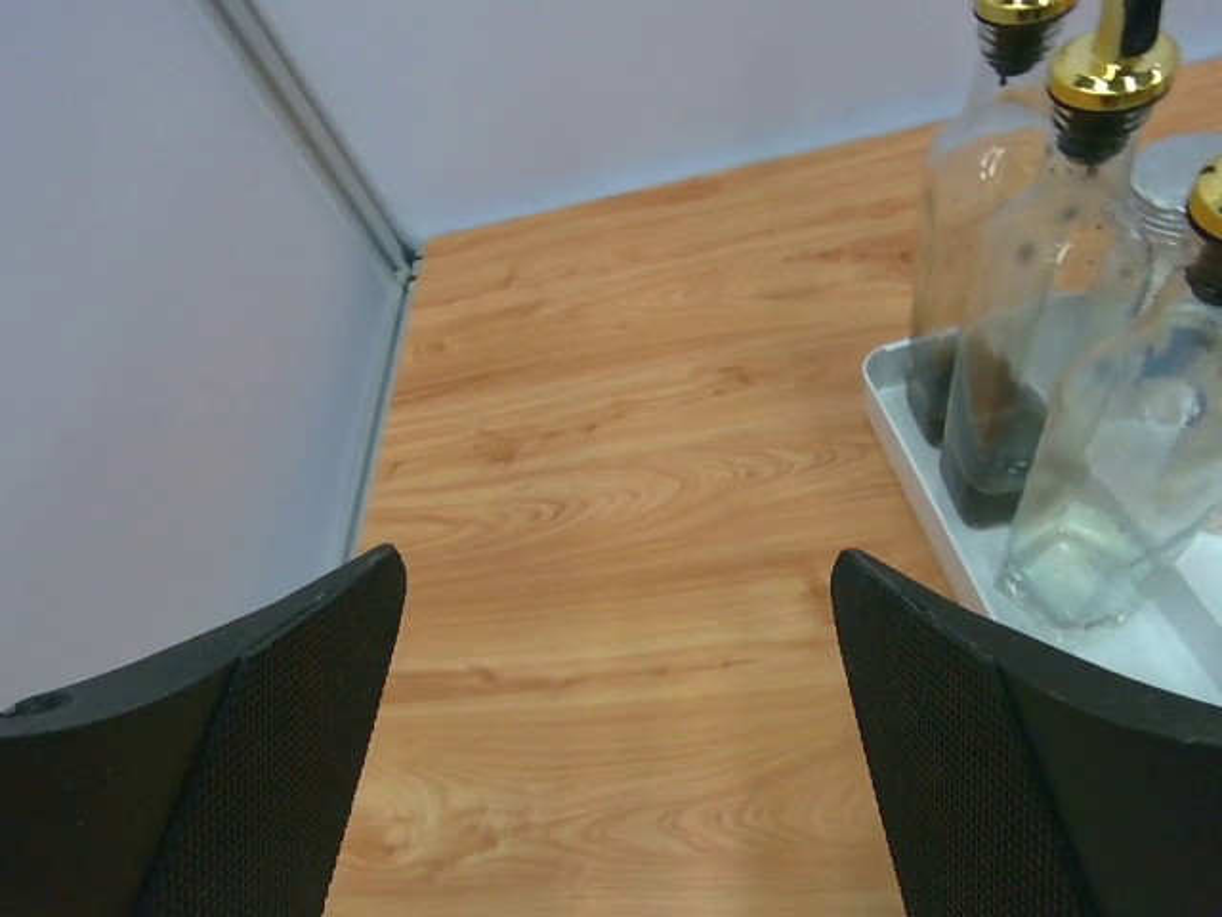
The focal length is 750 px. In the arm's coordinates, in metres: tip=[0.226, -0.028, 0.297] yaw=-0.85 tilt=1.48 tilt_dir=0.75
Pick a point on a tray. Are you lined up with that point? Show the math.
Tray: at (1169, 648)
Spot straight below the gripper: (777, 821)
Gap right in the picture ≈ 0.203 m
Gap up in the picture ≈ 0.069 m
Picture right, in the arm's axes = (cos(yaw), sin(yaw)) = (cos(-0.85), sin(-0.85)) = (0.660, -0.751)
Picture up, in the arm's axes = (-sin(yaw), cos(yaw)) = (0.751, 0.660)
Move = gap right × picture right + gap up × picture up = 0.203 × (0.660, -0.751) + 0.069 × (0.751, 0.660) = (0.186, -0.107) m
Goal = tip + move = (0.226, -0.028) + (0.186, -0.107) = (0.412, -0.135) m
Length of the move = √(0.186² + (-0.107)²) = 0.215 m
Lined up (within 0.02 m)? 0.215 ≥ 0.02, so no
